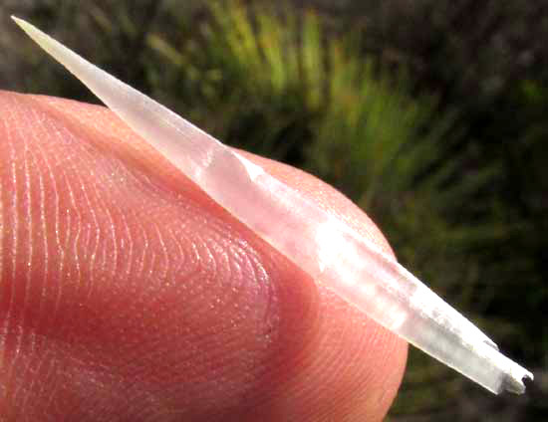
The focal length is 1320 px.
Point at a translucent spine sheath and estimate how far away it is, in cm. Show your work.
Pixel: (304, 232)
Endpoints: (17, 21), (523, 391)
Size in pixels = √((523 − 17)² + (391 − 21)²) = 627 px
Actual size ≈ 2.6 cm
Depth = focal length × actual size / size in pixels = 1320 × 2.6 / 627 = 5.5 cm
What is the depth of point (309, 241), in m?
0.055
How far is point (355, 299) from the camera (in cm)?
5.5
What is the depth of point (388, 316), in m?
0.055
